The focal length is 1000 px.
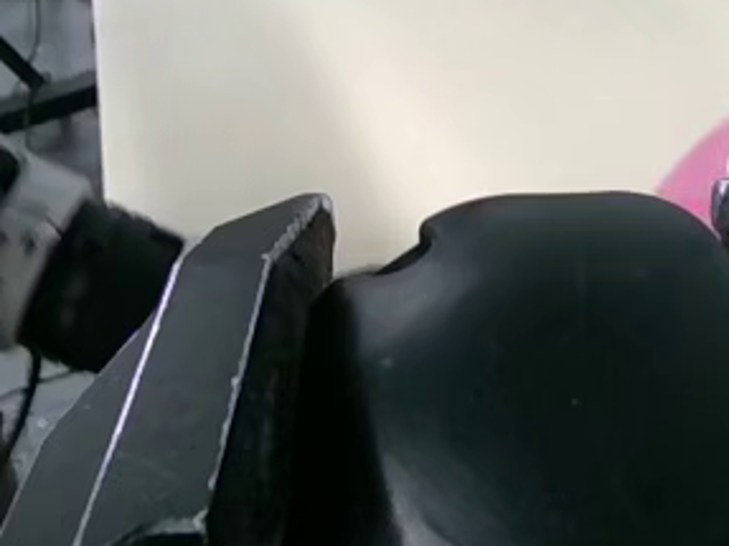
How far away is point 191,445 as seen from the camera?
65mm

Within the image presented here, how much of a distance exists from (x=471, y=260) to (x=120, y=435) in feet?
0.102

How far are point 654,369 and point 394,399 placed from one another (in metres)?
0.019

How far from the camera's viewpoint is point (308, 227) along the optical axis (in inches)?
3.60

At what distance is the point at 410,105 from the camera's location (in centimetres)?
61.5

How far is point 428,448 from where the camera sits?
7.2 centimetres

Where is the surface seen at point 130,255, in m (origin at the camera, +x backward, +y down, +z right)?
(-0.355, -0.007, -0.081)

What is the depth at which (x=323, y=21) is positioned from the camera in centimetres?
70.1

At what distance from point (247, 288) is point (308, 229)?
1.5 cm

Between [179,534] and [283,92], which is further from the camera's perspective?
[283,92]

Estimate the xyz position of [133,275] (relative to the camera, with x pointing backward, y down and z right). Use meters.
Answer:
(-0.352, 0.000, -0.080)

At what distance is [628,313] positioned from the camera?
3.02 inches

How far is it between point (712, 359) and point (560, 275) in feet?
0.043

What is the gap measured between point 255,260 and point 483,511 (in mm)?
27

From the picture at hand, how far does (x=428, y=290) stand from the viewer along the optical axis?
0.082 meters

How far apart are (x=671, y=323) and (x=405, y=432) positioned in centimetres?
2.2

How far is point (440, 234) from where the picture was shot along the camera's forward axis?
8.8 cm

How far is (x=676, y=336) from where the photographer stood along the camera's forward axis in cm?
7.6

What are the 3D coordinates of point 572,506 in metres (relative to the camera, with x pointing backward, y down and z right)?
(-0.068, 0.016, 0.014)
